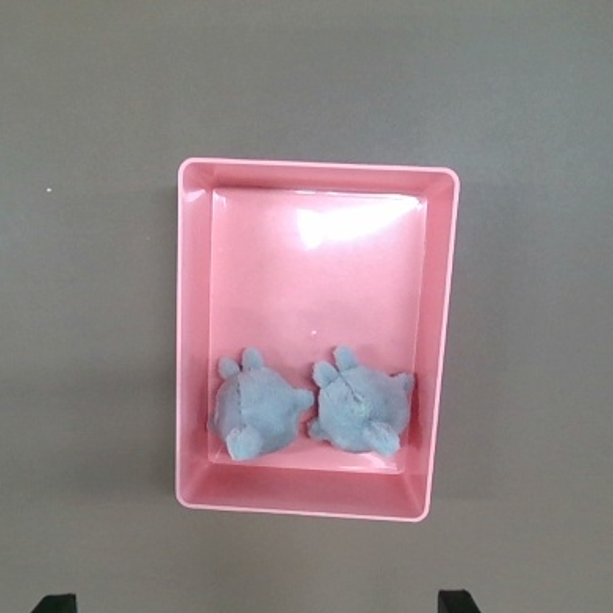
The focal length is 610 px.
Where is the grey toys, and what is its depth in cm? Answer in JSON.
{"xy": [358, 405], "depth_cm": 60.4}
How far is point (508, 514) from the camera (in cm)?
67.4
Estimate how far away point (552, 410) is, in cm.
64.7
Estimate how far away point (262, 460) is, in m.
0.678
